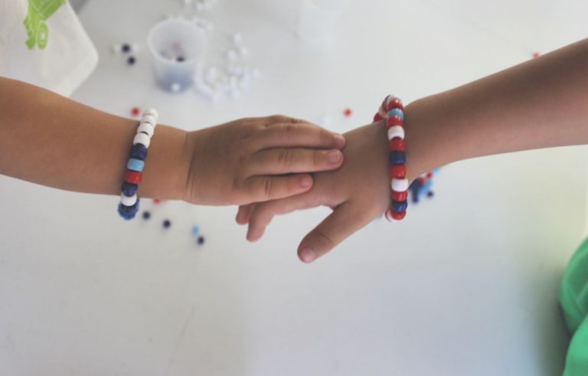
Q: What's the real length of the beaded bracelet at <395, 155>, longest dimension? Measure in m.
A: 0.063
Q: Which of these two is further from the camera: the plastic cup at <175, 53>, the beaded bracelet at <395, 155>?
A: plastic cup
